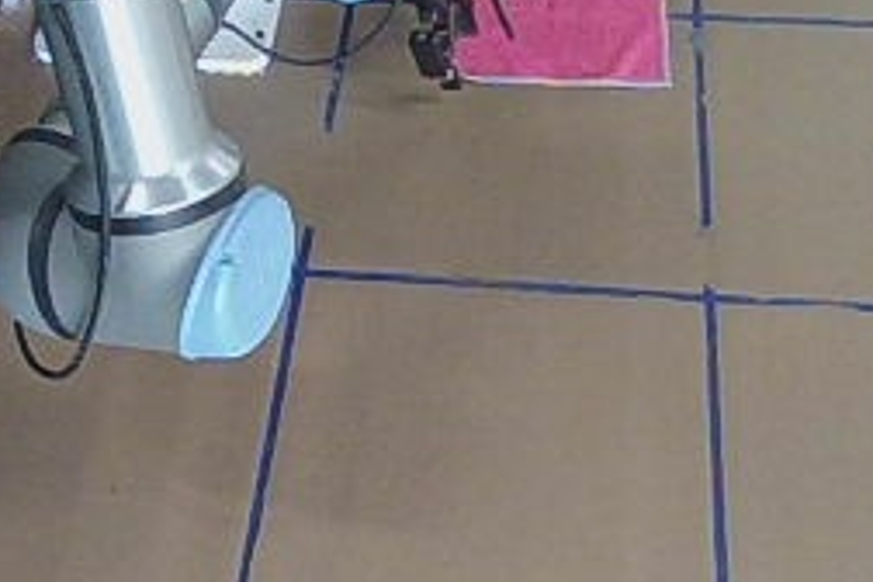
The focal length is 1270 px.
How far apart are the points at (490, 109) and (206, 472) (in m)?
0.51
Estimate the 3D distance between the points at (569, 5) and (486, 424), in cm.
56.4
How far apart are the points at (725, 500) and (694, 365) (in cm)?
13.9
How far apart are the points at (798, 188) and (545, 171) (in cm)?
26.2
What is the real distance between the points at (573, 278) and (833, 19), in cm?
48.6
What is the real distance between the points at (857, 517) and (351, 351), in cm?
47.8
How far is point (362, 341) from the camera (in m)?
1.20
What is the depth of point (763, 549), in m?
1.09
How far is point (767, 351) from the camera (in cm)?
120.1
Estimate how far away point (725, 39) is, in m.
1.44
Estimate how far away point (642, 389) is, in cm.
117.7
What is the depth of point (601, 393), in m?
1.17
